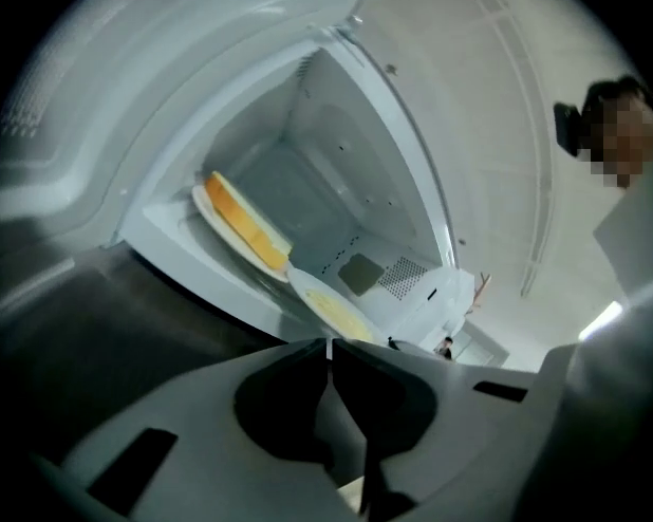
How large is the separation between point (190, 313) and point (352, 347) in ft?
0.434

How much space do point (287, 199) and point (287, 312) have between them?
268mm

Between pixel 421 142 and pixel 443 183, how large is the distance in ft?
0.169

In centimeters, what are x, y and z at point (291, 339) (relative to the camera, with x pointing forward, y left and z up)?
(15.3, 3.7, -8.1)

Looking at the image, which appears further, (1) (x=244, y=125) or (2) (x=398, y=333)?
(2) (x=398, y=333)

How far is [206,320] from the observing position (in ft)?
0.384

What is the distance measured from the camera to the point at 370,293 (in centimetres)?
26.6

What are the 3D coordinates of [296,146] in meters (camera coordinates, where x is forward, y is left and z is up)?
(0.273, 0.060, 0.226)

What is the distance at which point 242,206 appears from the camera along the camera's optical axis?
0.145 metres

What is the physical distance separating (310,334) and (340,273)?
8.24 inches

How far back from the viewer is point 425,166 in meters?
0.130

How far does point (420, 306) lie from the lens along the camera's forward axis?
0.217 m

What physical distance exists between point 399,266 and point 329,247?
0.198m

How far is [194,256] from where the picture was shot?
9.6 cm

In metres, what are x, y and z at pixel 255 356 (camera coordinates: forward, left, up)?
(0.074, 0.038, -0.051)

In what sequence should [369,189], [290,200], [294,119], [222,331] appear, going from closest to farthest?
[222,331], [294,119], [369,189], [290,200]

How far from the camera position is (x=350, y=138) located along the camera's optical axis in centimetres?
17.5

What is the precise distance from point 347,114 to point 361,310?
26.3 centimetres

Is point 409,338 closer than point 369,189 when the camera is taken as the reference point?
Yes

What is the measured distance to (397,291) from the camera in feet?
0.766

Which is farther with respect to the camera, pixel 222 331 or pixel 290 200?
pixel 290 200

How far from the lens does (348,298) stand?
0.291m

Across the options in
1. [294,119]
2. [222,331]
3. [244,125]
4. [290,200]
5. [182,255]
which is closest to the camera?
[182,255]
